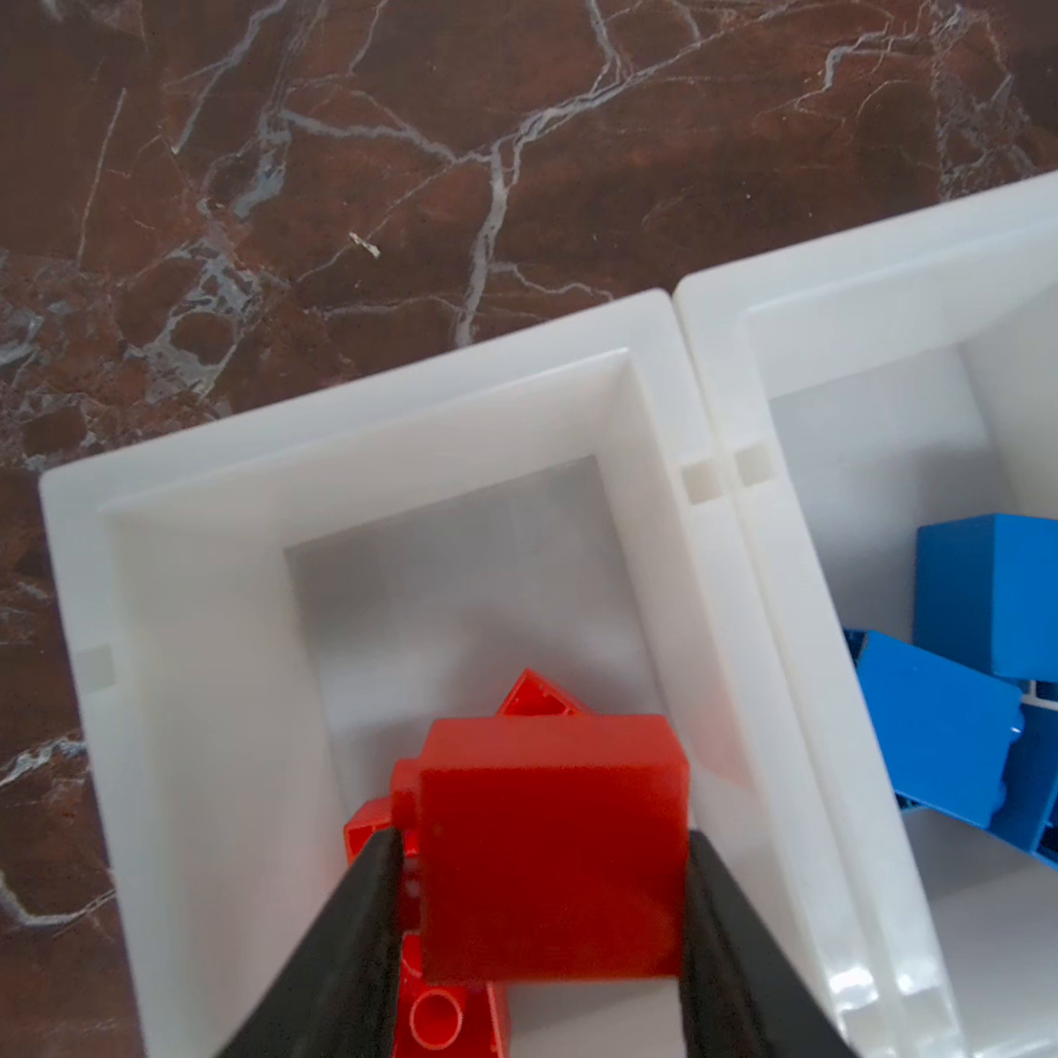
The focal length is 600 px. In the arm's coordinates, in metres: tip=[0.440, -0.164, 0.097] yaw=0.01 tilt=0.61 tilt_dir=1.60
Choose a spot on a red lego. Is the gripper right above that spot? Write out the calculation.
Red lego: at (551, 860)
Spot straight below the gripper: (537, 870)
Gap right in the picture ≈ 0.002 m
Gap up in the picture ≈ 0.006 m
Picture right, in the arm's axes = (cos(yaw), sin(yaw)) = (cos(0.01), sin(0.01)) = (1.000, 0.010)
Picture up, in the arm's axes = (-sin(yaw), cos(yaw)) = (-0.010, 1.000)
Move = gap right × picture right + gap up × picture up = 0.002 × (1.000, 0.010) + 0.006 × (-0.010, 1.000) = (0.002, 0.006) m
Target = tip + move = (0.440, -0.164) + (0.002, 0.006) = (0.442, -0.158) m
Length of the move = √(0.002² + 0.006²) = 0.006 m
Lined up (within 0.02 m)? 0.006 < 0.02, so yes
